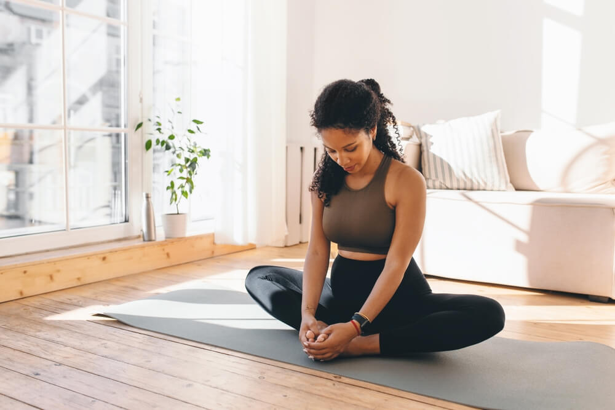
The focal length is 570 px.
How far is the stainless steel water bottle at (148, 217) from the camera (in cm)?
307.8
